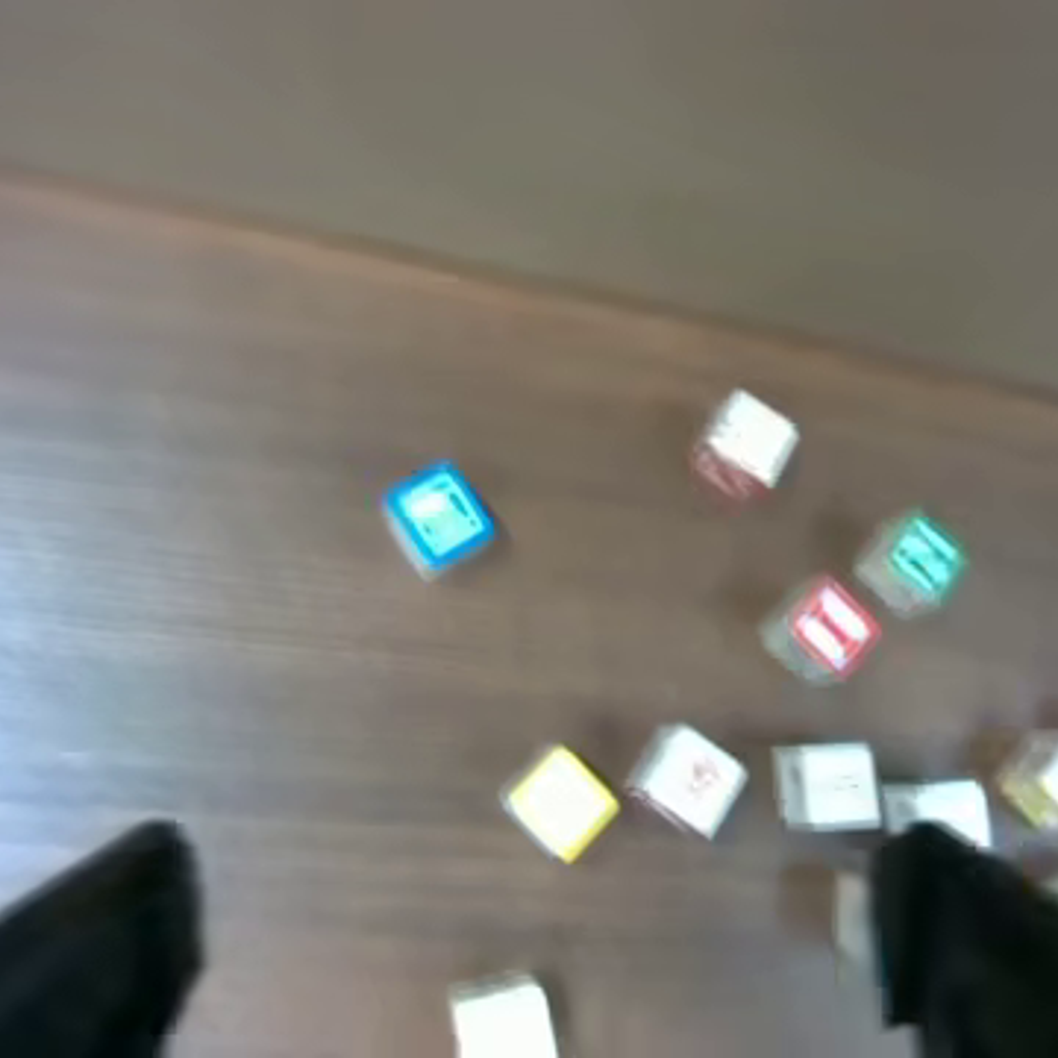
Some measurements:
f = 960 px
<question>Please check if the green-faced cube at (909,568)'s width goes beyond 1.9cm.
a. Yes
b. No</question>
<answer>a</answer>
